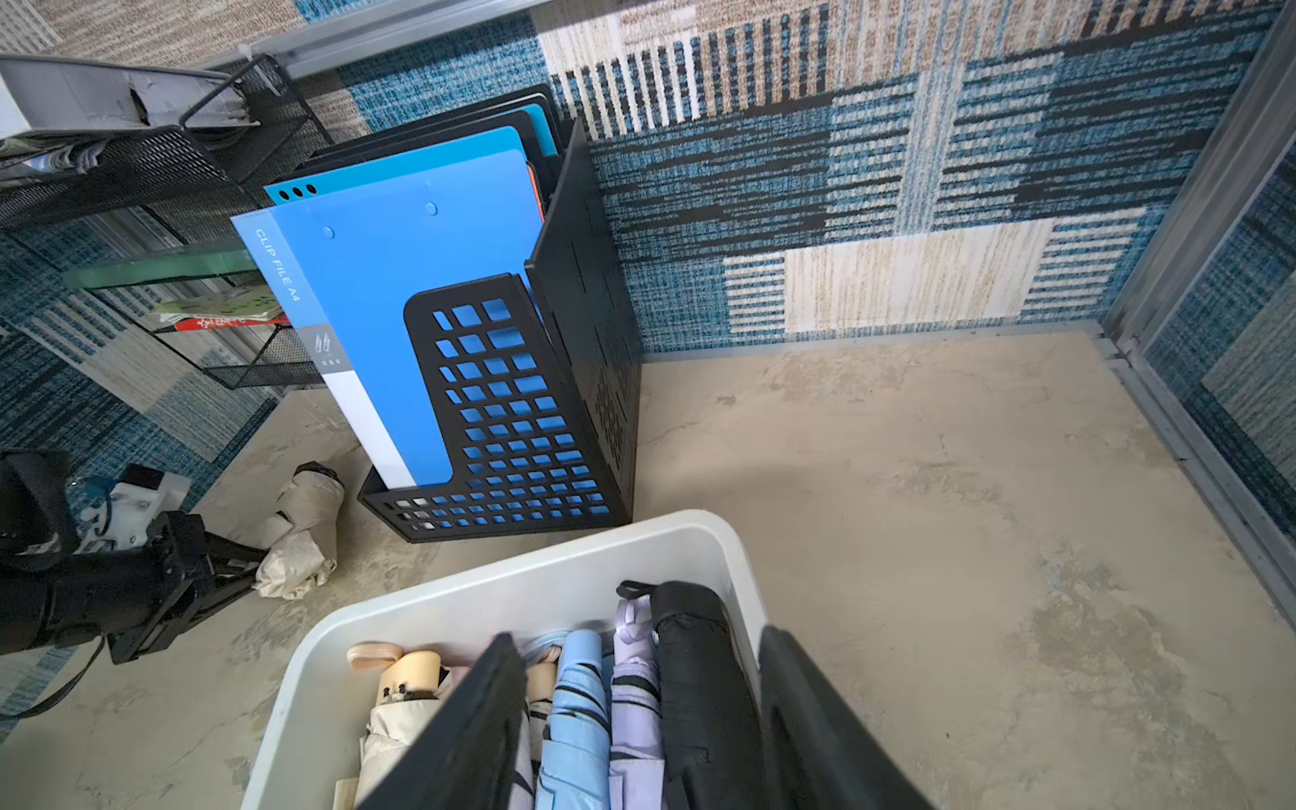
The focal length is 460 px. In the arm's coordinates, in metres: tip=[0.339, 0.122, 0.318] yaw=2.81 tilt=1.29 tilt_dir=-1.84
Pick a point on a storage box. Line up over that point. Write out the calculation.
Storage box: at (533, 595)
Going straight down, the gripper lands: below the picture
Offset right in the picture ≈ -0.116 m
Offset up in the picture ≈ 0.106 m
Picture right, in the arm's axes = (cos(yaw), sin(yaw)) = (cos(2.81), sin(2.81)) = (-0.946, 0.326)
Picture up, in the arm's axes = (-sin(yaw), cos(yaw)) = (-0.326, -0.946)
Move = offset right × picture right + offset up × picture up = -0.116 × (-0.946, 0.326) + 0.106 × (-0.326, -0.946) = (0.075, -0.138) m
Target = tip + move = (0.339, 0.122) + (0.075, -0.138) = (0.414, -0.016) m
Length of the move = √(0.075² + (-0.138)²) = 0.157 m
Lined up before the move (within 0.02 m)? 0.157 ≥ 0.02, so no
